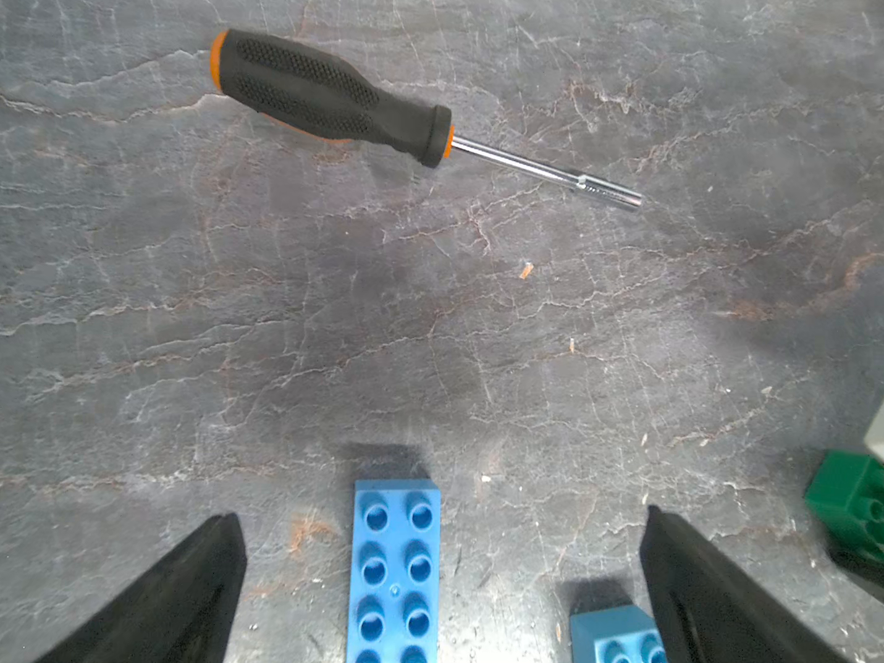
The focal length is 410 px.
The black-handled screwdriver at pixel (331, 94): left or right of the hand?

left

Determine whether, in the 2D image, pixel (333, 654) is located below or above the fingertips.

below

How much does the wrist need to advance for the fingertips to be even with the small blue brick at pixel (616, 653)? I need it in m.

0.022 metres

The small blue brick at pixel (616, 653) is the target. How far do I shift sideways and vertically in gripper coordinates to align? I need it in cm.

right: 6.8 centimetres, then down: 8.9 centimetres

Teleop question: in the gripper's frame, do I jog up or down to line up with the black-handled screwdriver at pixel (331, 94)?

up

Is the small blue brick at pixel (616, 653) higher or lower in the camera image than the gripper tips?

lower

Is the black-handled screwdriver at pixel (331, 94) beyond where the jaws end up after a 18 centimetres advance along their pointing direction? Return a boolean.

false

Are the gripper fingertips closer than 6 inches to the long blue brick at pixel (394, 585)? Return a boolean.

true

